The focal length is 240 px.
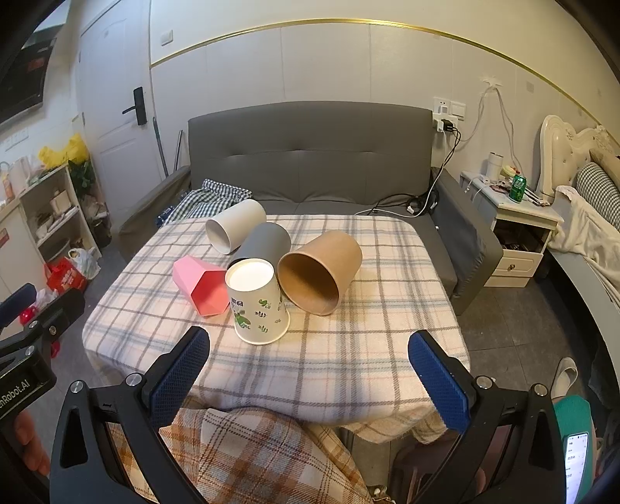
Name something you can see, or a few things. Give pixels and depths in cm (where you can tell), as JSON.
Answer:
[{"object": "checked cloth", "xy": [209, 198], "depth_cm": 98.9}, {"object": "gray sofa", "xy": [310, 155], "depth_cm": 95.1}, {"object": "white cup", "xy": [235, 227], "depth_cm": 38.7}, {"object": "brown cup", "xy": [320, 271]}, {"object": "pink cup", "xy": [202, 285], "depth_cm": 27.0}, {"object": "gray cup", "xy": [267, 242], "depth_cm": 32.1}]

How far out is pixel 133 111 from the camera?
96.1 cm

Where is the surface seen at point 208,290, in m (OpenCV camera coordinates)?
(-0.128, 0.038, 0.281)

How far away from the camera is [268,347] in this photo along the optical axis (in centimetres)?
26.2

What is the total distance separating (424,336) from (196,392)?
0.776 ft

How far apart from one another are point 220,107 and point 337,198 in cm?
75.4

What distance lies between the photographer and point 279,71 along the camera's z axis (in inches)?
32.59

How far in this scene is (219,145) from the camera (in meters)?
0.98

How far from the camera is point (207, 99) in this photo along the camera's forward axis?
93.3 cm

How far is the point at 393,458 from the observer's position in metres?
0.47

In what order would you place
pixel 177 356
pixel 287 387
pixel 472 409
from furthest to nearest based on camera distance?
pixel 287 387
pixel 177 356
pixel 472 409

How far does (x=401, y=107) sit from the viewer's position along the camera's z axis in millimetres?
796

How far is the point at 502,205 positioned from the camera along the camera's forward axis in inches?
26.70

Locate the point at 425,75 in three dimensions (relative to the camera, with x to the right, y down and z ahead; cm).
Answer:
(51.5, -82.7, 73.5)

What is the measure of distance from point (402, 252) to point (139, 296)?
18.28 inches

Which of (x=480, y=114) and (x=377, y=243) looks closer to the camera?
(x=377, y=243)

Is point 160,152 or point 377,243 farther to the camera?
point 160,152

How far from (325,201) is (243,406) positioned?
93.7 centimetres
